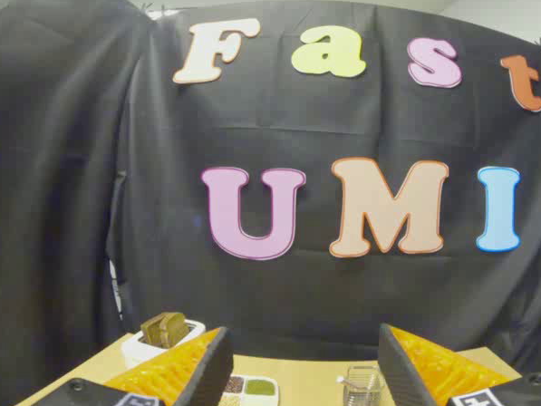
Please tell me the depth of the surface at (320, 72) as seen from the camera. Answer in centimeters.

83.5 cm

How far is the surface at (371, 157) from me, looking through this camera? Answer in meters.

0.800 m

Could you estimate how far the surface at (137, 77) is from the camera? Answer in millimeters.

910 mm

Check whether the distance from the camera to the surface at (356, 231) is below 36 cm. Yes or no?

No

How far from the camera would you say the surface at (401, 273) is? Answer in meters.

0.776 m

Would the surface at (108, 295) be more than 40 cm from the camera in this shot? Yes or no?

Yes

